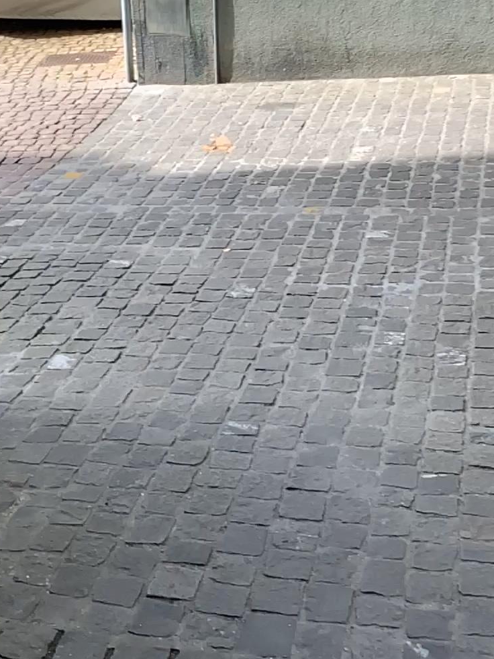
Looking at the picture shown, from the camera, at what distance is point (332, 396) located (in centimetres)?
321

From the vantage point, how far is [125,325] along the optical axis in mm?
3718

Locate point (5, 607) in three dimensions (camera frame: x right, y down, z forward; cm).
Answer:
(-51, 58, 235)

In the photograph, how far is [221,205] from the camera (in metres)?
4.89

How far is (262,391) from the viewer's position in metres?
3.25

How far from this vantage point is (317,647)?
2236 mm

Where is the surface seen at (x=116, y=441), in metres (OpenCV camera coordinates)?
(-0.36, 0.31, 3.00)

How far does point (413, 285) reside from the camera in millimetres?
3953

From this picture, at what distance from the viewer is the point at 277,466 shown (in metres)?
2.87

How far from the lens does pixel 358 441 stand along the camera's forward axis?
9.75 ft

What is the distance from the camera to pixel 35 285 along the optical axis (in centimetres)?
412
